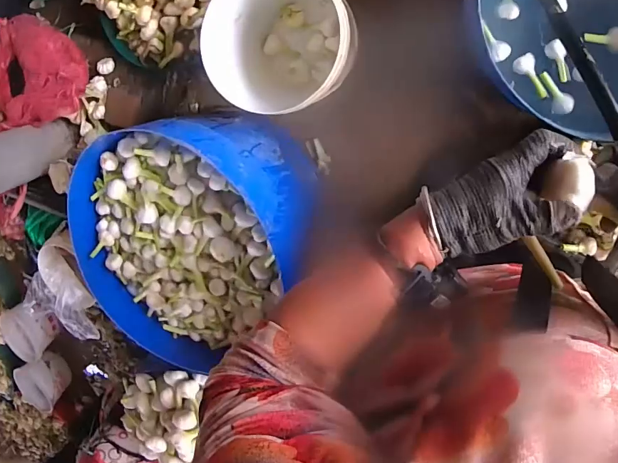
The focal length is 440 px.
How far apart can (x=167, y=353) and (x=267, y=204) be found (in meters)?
0.543

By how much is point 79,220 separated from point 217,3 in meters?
0.627

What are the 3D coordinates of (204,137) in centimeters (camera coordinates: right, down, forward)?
(-22.1, -18.6, 88.3)

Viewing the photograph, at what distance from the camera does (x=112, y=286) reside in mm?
1103

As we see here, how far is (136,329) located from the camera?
1.087 meters

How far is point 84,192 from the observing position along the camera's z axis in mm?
989

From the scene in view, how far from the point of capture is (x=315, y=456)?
0.753 ft

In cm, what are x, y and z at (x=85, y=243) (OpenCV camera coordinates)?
(-59.9, 5.4, 106.0)

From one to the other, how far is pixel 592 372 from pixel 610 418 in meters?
0.033

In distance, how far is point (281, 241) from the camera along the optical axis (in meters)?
0.894

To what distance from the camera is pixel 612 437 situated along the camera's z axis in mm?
174

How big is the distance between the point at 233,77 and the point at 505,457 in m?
0.857

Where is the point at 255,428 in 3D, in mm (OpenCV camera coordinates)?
(-39, 127, 262)

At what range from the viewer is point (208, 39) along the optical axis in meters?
0.819

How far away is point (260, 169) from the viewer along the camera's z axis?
94.2cm

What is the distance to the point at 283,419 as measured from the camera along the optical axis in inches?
10.63
